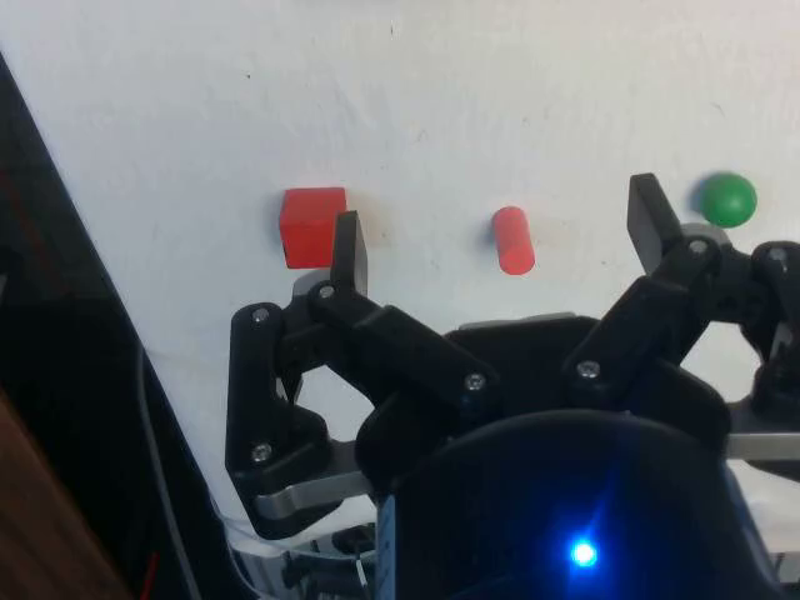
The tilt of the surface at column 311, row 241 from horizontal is 3 degrees.
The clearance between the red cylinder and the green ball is 14.0 centimeters.
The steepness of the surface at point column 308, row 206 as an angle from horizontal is 89 degrees.
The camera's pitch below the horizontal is 51 degrees.
